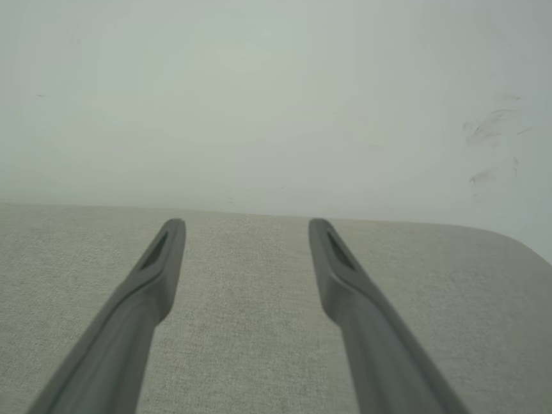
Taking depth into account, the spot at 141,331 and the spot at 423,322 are 31.1 centimetres apart.
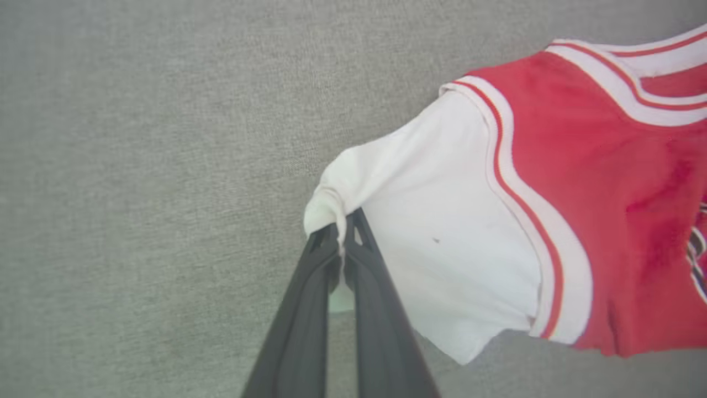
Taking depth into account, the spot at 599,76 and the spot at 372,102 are 13.2 centimetres apart.
